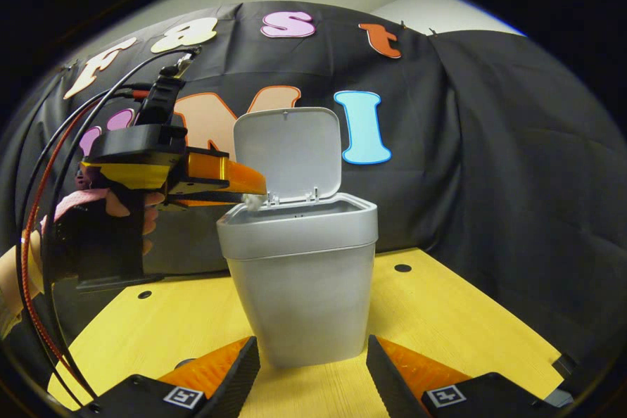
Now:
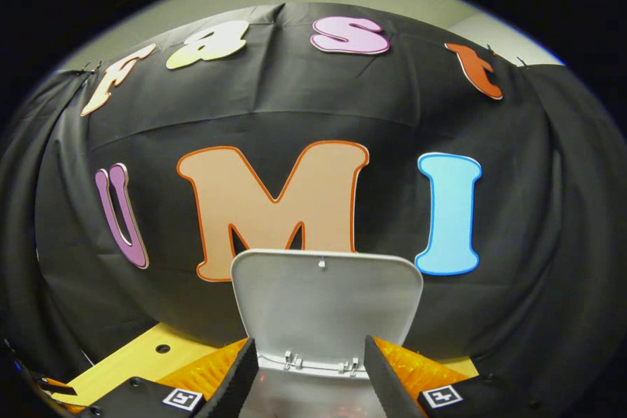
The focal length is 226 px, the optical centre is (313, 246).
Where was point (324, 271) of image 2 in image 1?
[285, 120]
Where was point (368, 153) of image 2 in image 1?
[300, 91]
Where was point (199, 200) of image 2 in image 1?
[187, 127]
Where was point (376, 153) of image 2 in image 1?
[305, 91]
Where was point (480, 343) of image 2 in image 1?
[421, 227]
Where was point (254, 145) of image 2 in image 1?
[225, 92]
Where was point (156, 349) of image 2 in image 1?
[139, 296]
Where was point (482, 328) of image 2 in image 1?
[416, 212]
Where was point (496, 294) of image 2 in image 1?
[416, 181]
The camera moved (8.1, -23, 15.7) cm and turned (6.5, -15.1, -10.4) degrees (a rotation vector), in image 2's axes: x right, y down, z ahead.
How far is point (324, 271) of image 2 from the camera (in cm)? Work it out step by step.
Match in image 1: (285, 120)
Lens distortion: too large to triangulate
Estimated depth ≈ 19.7 cm
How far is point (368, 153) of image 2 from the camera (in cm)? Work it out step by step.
Match in image 1: (300, 91)
Lens distortion: too large to triangulate
Estimated depth ≈ 36.6 cm
